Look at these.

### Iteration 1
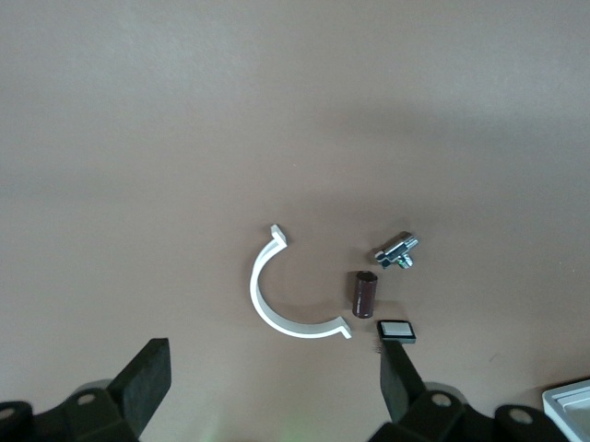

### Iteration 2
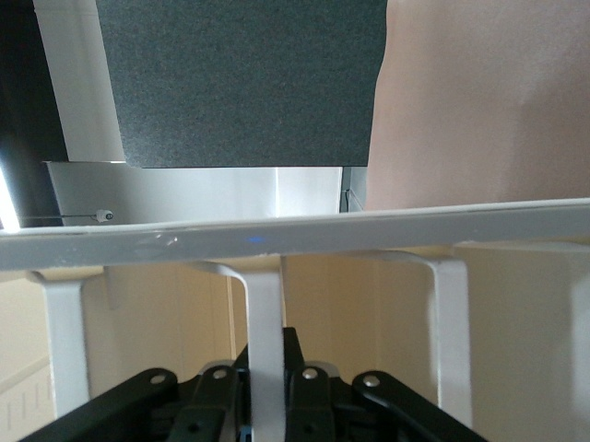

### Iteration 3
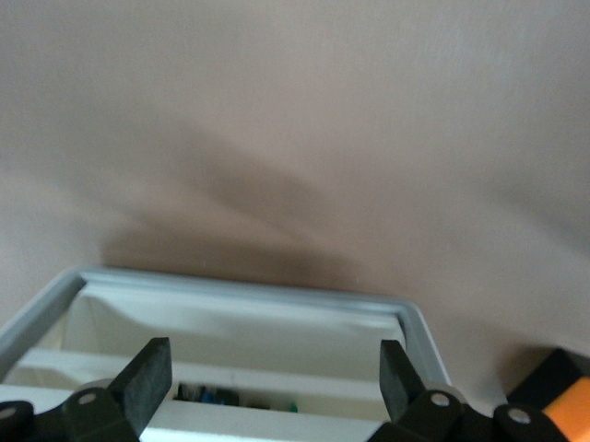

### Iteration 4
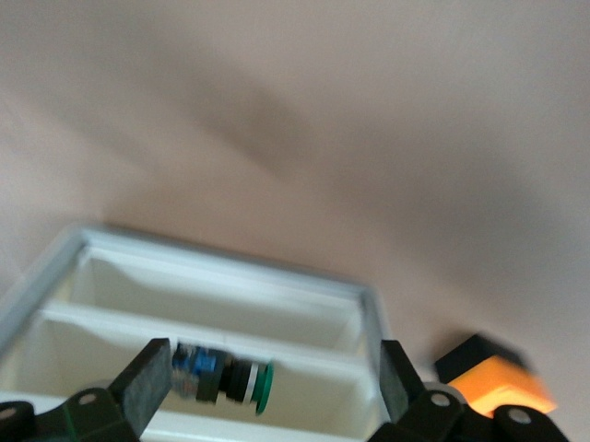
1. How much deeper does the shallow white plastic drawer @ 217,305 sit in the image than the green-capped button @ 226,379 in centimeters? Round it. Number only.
8
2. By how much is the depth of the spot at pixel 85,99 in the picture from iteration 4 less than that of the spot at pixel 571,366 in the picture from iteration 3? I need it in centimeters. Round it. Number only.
4
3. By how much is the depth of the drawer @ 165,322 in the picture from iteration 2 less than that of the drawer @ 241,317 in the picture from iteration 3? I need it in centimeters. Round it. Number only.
10
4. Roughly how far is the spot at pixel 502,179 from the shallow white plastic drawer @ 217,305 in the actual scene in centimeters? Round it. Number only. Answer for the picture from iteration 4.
27
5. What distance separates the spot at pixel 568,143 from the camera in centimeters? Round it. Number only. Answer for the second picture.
19
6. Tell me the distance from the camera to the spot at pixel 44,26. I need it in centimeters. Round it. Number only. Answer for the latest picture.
23
